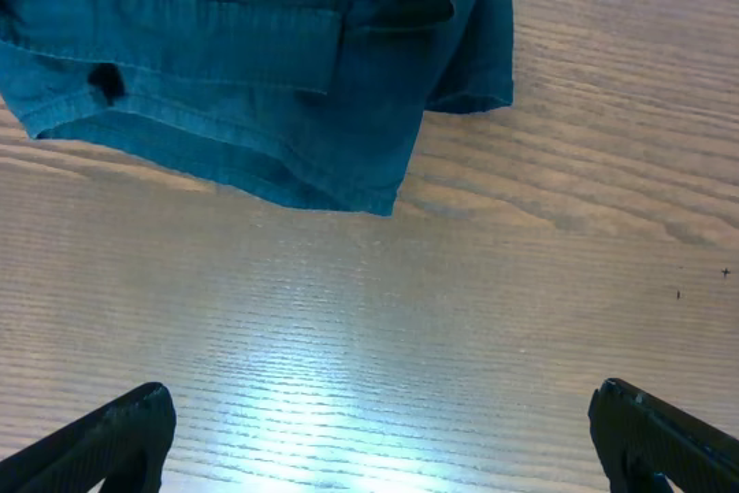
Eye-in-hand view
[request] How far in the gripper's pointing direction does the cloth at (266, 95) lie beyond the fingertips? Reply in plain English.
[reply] Only counting the approach direction, the cloth at (266, 95) is forward of the fingertip plane by 186 mm.
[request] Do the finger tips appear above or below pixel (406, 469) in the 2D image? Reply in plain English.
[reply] In the 2D image, the finger tips are above pixel (406, 469).
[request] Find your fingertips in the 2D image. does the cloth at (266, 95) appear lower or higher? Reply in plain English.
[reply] The cloth at (266, 95) is higher in the 2D image.
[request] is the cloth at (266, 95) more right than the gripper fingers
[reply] no
